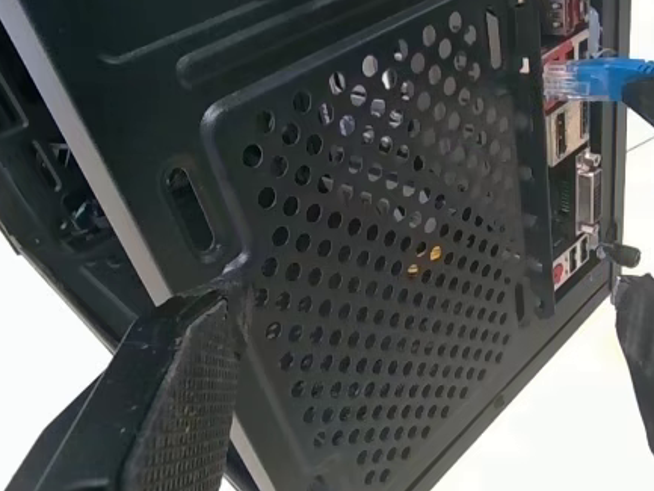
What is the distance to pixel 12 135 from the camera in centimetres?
37.2

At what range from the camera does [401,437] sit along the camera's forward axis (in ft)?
0.625

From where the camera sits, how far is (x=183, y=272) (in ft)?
0.410

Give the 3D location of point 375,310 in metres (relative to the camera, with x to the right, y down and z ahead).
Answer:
(0.013, 0.018, 0.162)

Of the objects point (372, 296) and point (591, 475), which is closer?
point (372, 296)

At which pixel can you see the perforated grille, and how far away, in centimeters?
(402, 257), 16.3 centimeters

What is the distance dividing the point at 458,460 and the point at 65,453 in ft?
0.613

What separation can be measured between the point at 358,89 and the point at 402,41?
0.017 metres

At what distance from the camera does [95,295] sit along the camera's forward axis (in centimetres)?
35.7

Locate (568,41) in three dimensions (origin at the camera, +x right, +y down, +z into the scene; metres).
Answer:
(0.080, -0.067, 0.188)

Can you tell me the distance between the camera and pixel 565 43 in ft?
0.615

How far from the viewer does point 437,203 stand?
16.8cm

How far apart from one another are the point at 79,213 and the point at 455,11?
0.319 m

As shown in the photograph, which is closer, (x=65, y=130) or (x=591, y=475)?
(x=65, y=130)

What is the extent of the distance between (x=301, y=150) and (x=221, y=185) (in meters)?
0.020

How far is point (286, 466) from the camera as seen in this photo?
0.520ft

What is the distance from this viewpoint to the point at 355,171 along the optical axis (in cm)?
14.4

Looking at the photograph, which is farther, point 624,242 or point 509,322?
point 624,242
